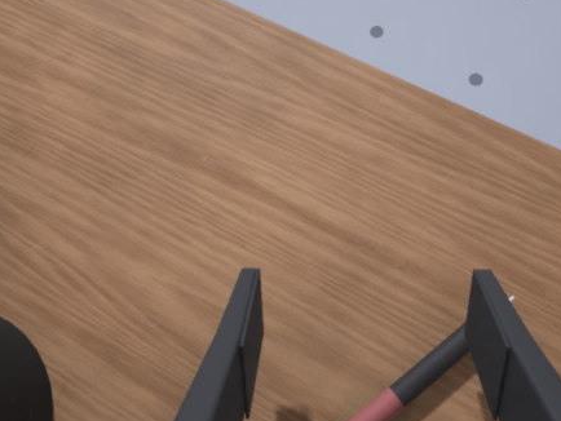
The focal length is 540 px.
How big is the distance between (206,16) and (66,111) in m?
0.063

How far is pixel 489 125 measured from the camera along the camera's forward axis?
0.601ft

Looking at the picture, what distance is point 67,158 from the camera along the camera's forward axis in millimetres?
205

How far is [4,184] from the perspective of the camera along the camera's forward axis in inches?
8.12

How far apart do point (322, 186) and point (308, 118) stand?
2.6cm

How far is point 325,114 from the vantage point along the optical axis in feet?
0.635

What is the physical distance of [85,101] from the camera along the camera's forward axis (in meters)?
0.209

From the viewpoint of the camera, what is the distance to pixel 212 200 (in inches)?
7.58

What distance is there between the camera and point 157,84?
0.678ft

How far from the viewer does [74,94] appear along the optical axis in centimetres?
21.1

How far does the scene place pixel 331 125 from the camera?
0.192 metres

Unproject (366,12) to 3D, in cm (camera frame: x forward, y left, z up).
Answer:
(20.2, -3.3, 7.5)

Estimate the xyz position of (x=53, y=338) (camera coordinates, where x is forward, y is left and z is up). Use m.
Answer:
(0.190, 0.075, -0.043)

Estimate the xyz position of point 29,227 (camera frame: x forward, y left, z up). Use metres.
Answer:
(0.201, 0.088, -0.006)
